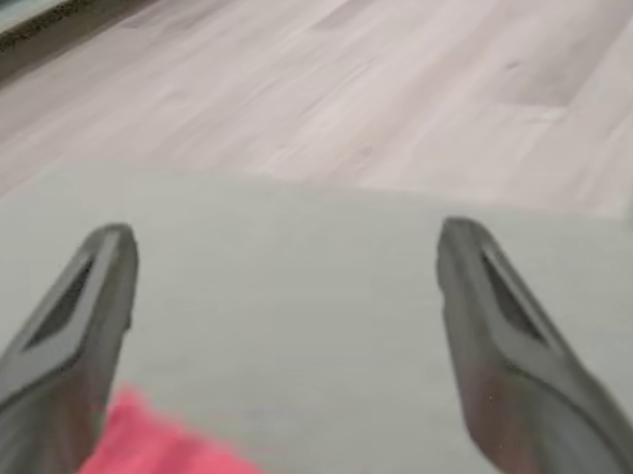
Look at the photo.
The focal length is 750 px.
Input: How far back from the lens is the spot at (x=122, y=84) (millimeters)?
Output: 1777 millimeters, roughly.
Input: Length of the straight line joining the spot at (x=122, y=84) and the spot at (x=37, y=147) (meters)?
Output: The distance is about 0.302 meters.
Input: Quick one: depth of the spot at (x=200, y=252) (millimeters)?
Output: Approximately 403 millimeters.
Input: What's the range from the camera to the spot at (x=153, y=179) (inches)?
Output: 20.6 inches.
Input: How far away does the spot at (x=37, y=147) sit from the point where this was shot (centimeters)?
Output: The spot at (x=37, y=147) sits about 156.9 centimeters away.
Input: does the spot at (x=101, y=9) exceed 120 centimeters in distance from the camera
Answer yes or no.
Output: Yes
